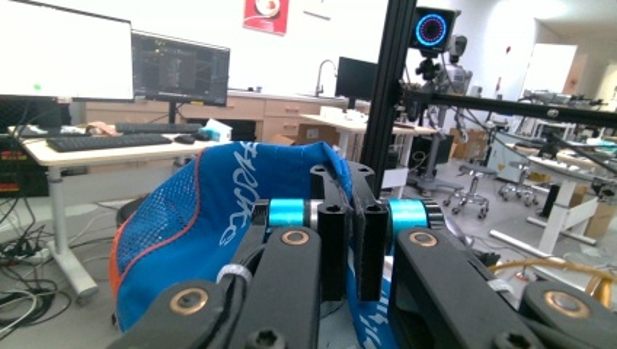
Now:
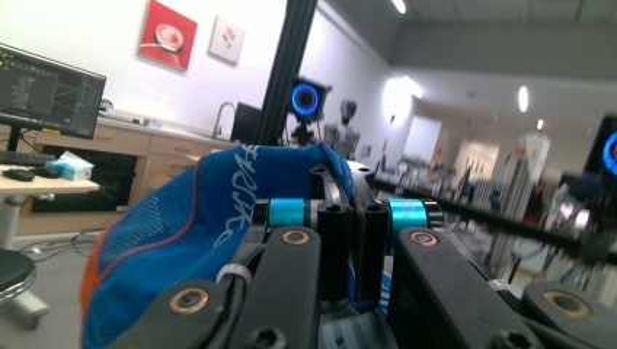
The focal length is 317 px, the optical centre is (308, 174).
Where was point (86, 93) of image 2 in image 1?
[217, 66]
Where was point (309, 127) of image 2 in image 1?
[435, 60]
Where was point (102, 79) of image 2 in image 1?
[227, 51]
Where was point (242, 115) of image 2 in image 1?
[344, 69]
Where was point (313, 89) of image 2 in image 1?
[440, 17]
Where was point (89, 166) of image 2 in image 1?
[229, 129]
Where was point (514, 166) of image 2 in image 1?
out of view
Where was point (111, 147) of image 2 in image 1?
[234, 115]
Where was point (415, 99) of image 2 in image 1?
[539, 22]
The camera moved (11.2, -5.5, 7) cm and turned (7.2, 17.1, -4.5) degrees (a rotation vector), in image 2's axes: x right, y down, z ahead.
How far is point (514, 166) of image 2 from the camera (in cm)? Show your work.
In image 1: out of view, so can't triangulate
Depth by eye ≈ 144.9 cm
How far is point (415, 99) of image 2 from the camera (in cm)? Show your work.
In image 1: (539, 22)
Lens distortion: small
Without the rotation = (539, 22) rotated by (-7.2, -17.1, 4.5) degrees = (418, 98)
Shift in x = 418 - 415 = 3 px, too small to triangulate
Depth by eye ≈ 581.4 cm
